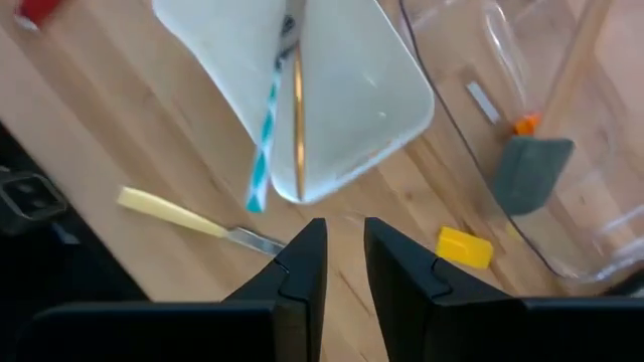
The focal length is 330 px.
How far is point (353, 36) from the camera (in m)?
0.305
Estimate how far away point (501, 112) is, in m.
0.317
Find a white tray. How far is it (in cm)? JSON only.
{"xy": [367, 91], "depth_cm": 31.2}
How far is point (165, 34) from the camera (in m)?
0.311
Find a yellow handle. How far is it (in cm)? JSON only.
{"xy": [135, 199], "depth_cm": 32.1}
